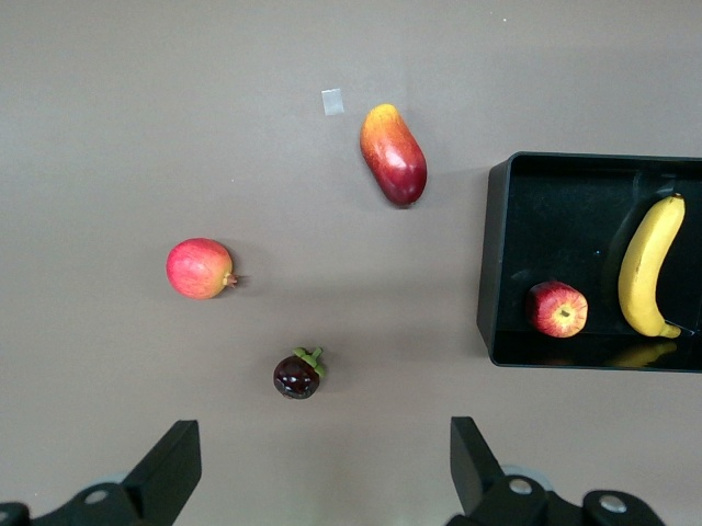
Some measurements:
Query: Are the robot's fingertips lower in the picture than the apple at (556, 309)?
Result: yes
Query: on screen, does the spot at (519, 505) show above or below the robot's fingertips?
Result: below
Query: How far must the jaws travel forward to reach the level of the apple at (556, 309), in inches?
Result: 13.7
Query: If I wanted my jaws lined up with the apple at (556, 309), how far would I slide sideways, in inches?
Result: 10.0 to the right
